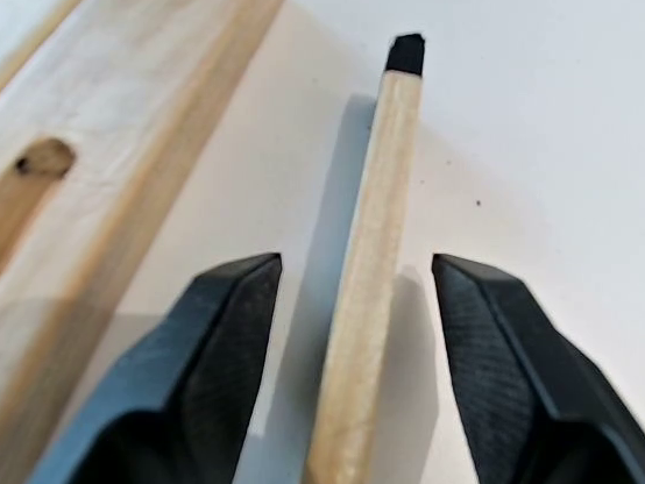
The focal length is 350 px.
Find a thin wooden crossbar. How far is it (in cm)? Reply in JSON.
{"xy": [394, 132], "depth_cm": 9.7}
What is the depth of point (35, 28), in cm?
8.4
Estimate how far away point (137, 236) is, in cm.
8.3
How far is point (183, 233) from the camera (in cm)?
9.4
